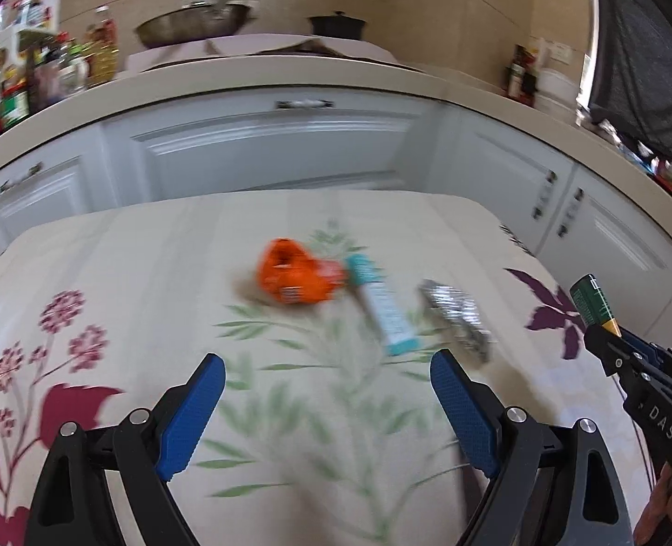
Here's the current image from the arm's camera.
Camera distance of the crumpled orange wrapper seen at (293, 279)? Roughly is fine. -> 18 centimetres
how far is it the crumpled foil wrapper seen at (456, 315) to the crumpled orange wrapper seen at (293, 279)
Roughly is fine. -> 12 centimetres
The teal-and-white sachet seen at (384, 310) and the surface at (265, 387): which is further from the camera? -> The teal-and-white sachet seen at (384, 310)
Find which of the surface at (349, 175) and the crumpled foil wrapper seen at (456, 315) lies farther from the camera. -> The surface at (349, 175)
Find the real distance, not the image one, between the surface at (385, 217) and the surface at (265, 387). Roughly is fine. -> 23 centimetres
What's the camera depth reading for the surface at (219, 223)? Roughly is fine. -> 28 centimetres
Is the surface at (157, 344) more distant from the camera than 7 centimetres? Yes or no? -> Yes
